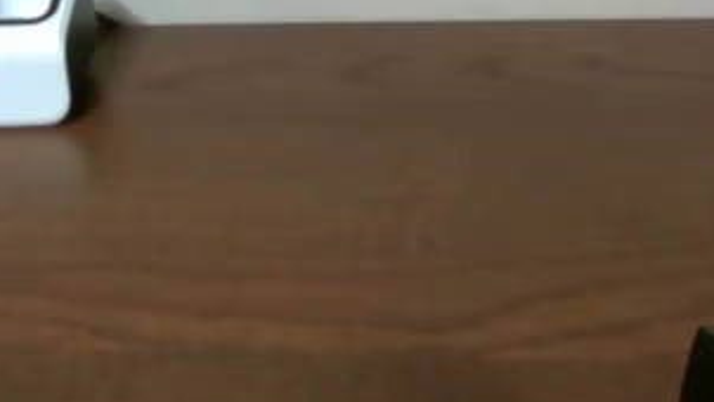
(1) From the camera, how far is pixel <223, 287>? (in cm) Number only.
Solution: 36.8
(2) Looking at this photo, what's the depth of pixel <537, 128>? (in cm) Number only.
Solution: 48.8
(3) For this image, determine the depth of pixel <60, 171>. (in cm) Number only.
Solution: 44.5
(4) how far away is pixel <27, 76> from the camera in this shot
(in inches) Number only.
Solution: 17.1
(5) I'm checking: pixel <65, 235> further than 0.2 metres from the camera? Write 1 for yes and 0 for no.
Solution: 1
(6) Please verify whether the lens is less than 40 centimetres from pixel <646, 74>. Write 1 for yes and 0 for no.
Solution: 0
